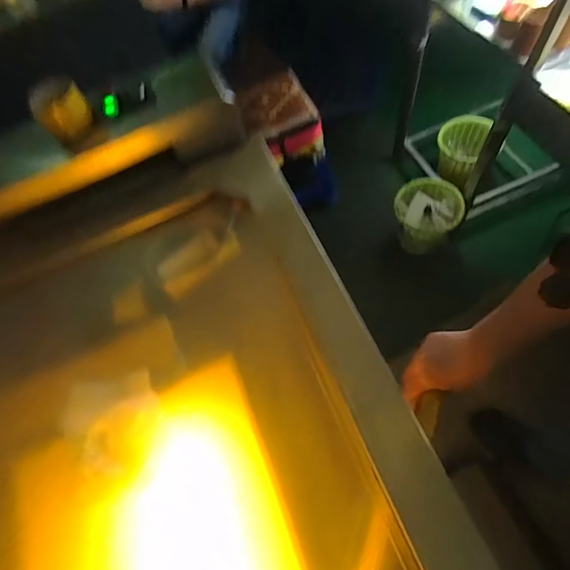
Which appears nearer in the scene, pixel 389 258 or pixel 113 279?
pixel 113 279

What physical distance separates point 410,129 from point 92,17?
4.400 ft

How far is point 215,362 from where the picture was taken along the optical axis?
0.71m

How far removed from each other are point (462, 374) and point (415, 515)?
25.4cm

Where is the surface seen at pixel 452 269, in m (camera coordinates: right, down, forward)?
(0.815, -0.075, 1.745)

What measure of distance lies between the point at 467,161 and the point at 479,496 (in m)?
1.33

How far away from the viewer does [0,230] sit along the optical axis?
2.135 feet

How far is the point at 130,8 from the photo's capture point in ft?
3.30

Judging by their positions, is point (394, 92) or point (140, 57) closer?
point (140, 57)

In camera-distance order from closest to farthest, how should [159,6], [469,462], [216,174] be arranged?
1. [469,462]
2. [216,174]
3. [159,6]

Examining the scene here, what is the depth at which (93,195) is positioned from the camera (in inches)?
26.96

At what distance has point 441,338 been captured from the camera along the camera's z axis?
0.52 meters

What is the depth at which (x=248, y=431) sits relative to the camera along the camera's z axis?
63.6 cm

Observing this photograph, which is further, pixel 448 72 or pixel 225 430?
pixel 448 72

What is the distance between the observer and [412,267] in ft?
5.69

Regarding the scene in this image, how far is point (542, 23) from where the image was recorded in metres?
0.85

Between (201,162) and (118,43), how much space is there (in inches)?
28.20

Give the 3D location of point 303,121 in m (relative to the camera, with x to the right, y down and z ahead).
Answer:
(0.067, -0.574, 1.264)

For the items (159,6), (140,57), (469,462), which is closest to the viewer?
(469,462)

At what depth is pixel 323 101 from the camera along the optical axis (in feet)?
5.66

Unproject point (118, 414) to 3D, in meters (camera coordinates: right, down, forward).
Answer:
(-0.291, 0.226, 0.628)

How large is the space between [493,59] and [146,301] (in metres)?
1.46

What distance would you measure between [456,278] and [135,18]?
1.61 meters
